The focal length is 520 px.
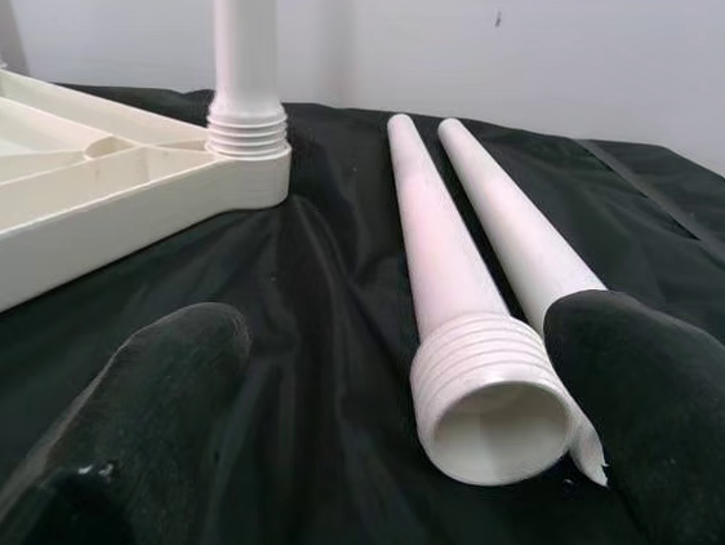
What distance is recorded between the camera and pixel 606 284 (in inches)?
9.77

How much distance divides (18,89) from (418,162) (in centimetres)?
32.7

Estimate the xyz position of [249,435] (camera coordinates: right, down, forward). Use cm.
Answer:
(-3.2, 4.6, 14.7)

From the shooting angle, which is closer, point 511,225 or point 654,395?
point 654,395

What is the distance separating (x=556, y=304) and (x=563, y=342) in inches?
0.51

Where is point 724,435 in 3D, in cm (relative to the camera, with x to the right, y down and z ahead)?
(4.2, 1.9, 6.1)

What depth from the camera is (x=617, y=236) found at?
0.980 feet

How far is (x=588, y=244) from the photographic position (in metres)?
0.29

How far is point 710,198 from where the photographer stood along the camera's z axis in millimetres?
371

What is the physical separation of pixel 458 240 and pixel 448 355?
0.08m

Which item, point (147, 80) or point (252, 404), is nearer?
point (252, 404)

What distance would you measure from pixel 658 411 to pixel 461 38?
1.583ft

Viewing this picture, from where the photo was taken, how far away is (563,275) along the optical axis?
199 millimetres

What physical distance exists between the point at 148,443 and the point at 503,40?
510 mm

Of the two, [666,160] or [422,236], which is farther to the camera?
[666,160]

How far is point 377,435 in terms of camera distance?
15.2cm

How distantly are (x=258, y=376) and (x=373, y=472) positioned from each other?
50 millimetres

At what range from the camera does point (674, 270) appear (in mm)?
267

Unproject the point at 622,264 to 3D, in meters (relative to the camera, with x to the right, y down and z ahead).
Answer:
(0.133, -0.004, 0.269)

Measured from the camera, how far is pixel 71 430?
59 millimetres

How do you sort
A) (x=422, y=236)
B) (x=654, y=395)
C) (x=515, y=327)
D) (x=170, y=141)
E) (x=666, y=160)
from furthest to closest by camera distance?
1. (x=666, y=160)
2. (x=170, y=141)
3. (x=422, y=236)
4. (x=515, y=327)
5. (x=654, y=395)

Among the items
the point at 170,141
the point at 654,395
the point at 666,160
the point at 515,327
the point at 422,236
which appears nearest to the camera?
the point at 654,395

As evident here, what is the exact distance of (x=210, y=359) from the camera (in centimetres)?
8.0
